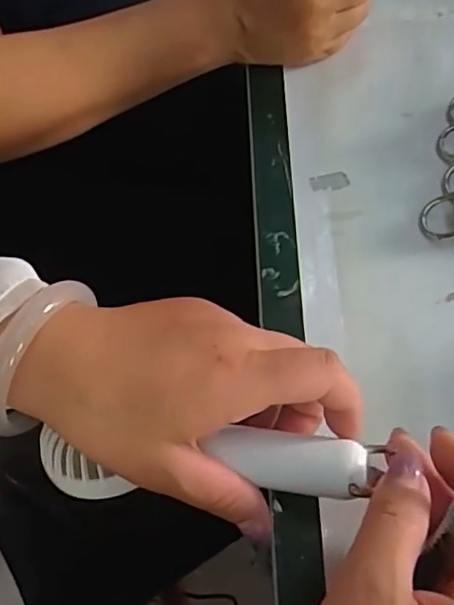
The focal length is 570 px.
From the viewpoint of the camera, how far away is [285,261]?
0.329 m

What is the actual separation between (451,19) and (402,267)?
22.0 centimetres

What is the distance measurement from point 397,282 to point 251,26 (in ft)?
0.635

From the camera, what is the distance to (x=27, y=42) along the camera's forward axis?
35.9 cm

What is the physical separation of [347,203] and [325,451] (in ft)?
0.557

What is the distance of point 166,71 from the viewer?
39.2 cm

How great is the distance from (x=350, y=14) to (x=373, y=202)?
134 millimetres

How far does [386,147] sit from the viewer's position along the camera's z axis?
368 mm

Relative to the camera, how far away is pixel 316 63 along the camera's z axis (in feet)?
1.335

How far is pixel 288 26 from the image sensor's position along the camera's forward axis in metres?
0.366

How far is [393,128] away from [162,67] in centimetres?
15.9

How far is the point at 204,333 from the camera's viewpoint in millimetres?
219

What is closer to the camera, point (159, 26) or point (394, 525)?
point (394, 525)

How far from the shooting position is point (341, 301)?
31.5 cm

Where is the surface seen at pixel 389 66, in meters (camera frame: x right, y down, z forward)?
(0.114, -0.164, 0.404)

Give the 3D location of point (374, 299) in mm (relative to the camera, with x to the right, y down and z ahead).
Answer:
(81, -1, 313)

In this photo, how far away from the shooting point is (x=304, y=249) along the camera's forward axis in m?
0.331

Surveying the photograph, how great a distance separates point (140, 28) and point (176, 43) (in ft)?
0.080

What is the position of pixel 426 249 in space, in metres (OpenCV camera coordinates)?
(0.114, -0.030, 0.328)

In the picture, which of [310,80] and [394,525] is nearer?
[394,525]
